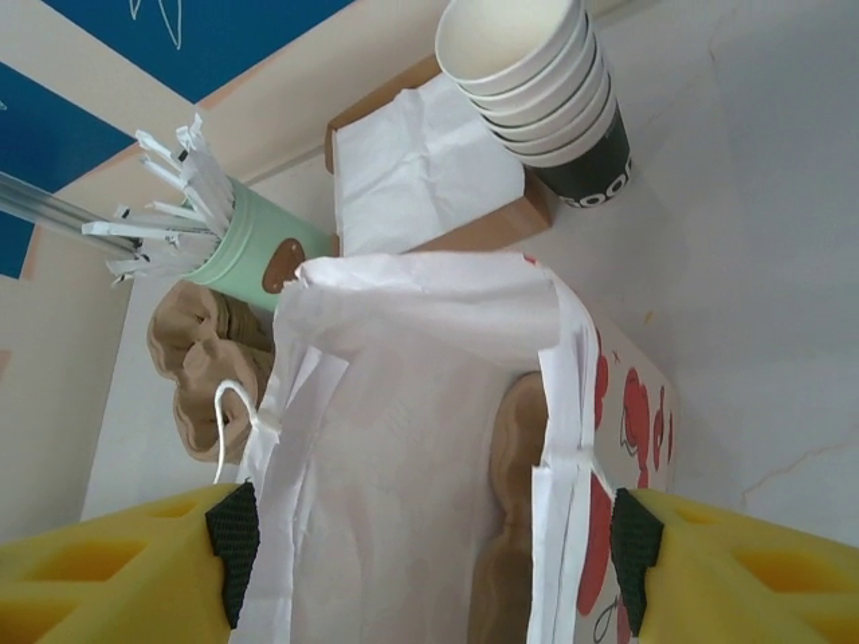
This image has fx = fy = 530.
### By how much, and which way, is the cardboard box @ 526,215 off to the side of the gripper? (in centimetres)
Right 7.8 centimeters.

### does the gripper need to shift right to line up with the bag @ 400,352
No.

### What advance is still needed to bring the fingertips level with the cardboard box @ 526,215? (in centimetres)
36.6 centimeters.

### How far should I advance the hand so its fingertips are level with the bag @ 400,352? (in centimetres)
18.5 centimeters.

